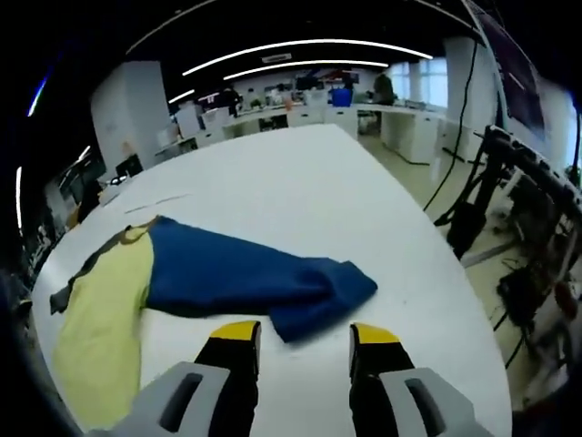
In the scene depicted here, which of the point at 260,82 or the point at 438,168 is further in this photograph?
the point at 260,82

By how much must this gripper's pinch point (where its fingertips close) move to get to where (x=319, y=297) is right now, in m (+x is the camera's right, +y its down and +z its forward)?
(0.004, -0.004, 0.026)

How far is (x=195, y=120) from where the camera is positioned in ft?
6.159

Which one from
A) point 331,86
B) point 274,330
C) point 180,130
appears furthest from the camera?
point 331,86

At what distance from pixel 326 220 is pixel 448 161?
3445mm

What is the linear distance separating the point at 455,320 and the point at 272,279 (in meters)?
0.180

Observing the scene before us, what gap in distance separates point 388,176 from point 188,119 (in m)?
2.602

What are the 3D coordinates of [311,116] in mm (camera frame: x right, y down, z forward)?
(128, -1437, 2016)

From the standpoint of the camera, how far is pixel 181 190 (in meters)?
0.436

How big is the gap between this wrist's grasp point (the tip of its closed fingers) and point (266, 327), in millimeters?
52

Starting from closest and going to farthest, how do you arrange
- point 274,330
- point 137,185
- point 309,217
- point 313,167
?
point 274,330 < point 309,217 < point 313,167 < point 137,185

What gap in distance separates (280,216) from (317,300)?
0.153 m

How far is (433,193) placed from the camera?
1664 millimetres

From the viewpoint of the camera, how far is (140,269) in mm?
214

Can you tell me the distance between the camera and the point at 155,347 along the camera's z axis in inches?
5.18

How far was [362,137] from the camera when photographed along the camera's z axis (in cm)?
342.7

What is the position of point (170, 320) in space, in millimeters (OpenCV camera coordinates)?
(-140, 91, 158)

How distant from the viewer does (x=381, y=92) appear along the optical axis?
2.697m

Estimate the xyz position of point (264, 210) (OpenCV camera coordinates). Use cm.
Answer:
(-5.7, -3.7, 29.3)

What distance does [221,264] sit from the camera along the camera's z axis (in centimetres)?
20.5

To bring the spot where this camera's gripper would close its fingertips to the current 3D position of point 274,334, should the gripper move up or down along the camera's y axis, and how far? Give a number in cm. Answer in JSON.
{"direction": "down", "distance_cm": 2.8}

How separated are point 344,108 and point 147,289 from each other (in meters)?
2.503

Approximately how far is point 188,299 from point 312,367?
137 mm

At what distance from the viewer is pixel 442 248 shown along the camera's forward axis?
7.34 inches

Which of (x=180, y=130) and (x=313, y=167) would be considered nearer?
(x=313, y=167)

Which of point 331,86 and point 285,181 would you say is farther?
point 331,86

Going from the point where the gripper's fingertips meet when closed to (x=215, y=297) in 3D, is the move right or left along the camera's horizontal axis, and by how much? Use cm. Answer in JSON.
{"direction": "left", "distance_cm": 9.5}
